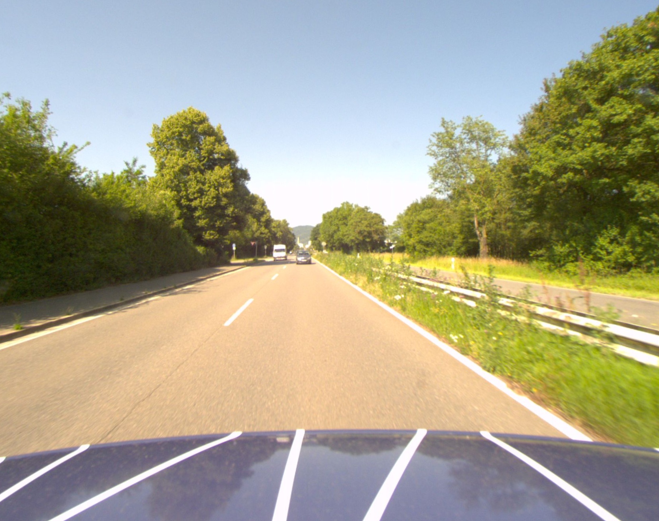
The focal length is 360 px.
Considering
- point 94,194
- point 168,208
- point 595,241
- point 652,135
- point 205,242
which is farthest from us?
point 205,242

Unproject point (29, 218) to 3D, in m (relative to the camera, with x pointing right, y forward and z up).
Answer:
(-9.33, 10.32, 1.30)

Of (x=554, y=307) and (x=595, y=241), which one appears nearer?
(x=554, y=307)

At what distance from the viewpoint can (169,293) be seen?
14768 mm

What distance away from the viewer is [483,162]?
1276 inches

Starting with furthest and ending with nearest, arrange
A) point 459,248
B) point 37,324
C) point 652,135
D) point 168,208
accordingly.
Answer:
point 459,248, point 168,208, point 652,135, point 37,324

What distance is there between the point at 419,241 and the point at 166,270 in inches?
1233

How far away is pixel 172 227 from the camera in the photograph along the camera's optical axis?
22.1 meters

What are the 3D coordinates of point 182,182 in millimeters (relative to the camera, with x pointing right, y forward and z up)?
(-15274, 35341, 7947)

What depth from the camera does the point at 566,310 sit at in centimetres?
1041

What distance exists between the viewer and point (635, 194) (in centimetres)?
1806

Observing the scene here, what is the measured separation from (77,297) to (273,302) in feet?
24.1

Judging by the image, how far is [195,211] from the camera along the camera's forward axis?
3320 cm

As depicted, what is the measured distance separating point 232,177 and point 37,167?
24131mm

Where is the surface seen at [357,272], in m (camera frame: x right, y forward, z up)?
(1.19, 17.48, -0.58)

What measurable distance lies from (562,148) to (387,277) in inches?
492

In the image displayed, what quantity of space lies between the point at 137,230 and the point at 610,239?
80.2ft

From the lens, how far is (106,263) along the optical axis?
47.3 feet

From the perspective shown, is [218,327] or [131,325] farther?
[131,325]

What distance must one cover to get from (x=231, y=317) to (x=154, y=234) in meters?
14.1

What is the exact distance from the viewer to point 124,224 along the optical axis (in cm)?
1653

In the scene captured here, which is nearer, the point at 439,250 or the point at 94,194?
the point at 94,194

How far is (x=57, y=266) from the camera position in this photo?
11.7 m
